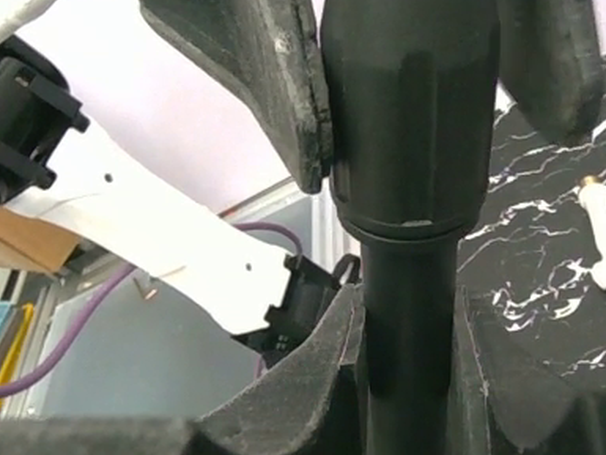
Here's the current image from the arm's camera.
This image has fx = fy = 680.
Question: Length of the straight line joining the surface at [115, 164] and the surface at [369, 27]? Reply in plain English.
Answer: Best guess: 42.3 cm.

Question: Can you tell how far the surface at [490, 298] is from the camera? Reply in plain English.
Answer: Looks like 60.1 cm.

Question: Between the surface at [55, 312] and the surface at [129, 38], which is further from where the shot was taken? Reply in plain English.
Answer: My answer is the surface at [55, 312].

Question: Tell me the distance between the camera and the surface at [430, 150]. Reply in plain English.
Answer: Approximately 9.6 cm.

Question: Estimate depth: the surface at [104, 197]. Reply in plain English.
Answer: Its depth is about 48.3 cm.

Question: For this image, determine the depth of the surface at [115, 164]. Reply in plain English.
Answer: Close to 49.1 cm.

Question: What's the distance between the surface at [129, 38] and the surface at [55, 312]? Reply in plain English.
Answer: They're about 47.6 cm apart.

